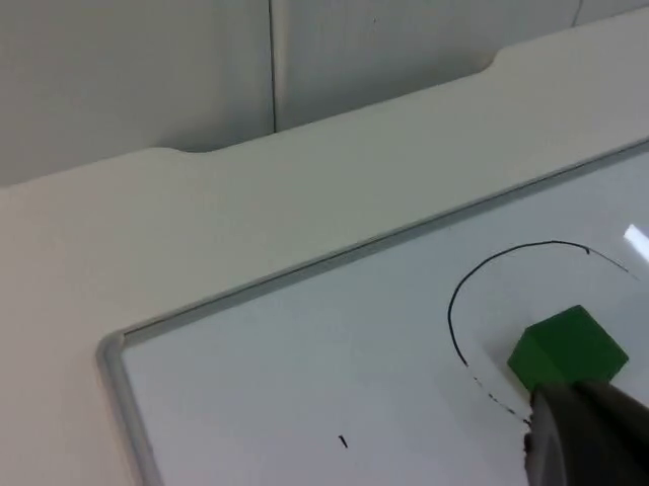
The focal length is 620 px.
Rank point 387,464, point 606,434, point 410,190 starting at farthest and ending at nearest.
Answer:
1. point 410,190
2. point 387,464
3. point 606,434

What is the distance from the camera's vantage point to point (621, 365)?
0.420m

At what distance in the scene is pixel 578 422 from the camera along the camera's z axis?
0.324ft

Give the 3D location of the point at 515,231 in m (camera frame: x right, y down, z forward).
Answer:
(0.167, -0.020, 0.558)

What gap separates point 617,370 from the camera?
1.386 feet

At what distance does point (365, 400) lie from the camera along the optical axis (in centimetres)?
45.2

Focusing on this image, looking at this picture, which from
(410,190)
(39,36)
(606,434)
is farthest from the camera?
(410,190)

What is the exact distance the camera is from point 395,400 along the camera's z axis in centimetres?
45.2

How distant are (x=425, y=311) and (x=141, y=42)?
1.108ft

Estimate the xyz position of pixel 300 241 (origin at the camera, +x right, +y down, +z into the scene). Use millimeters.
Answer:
(-25, -11, 548)

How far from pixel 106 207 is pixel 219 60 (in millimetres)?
176

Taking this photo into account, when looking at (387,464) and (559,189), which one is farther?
(559,189)

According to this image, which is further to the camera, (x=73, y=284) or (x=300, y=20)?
(x=300, y=20)

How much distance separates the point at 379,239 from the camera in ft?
1.808

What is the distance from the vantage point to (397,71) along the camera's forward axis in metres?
0.720

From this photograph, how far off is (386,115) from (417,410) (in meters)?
0.338

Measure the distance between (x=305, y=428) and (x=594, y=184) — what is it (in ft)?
1.205

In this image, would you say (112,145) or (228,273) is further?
(112,145)

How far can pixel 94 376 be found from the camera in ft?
1.515

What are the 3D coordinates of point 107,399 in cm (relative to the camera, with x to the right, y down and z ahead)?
(-15.9, 10.5, 45.0)

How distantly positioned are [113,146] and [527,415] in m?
0.451

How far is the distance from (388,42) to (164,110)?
0.828 feet

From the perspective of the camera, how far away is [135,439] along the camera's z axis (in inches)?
16.98
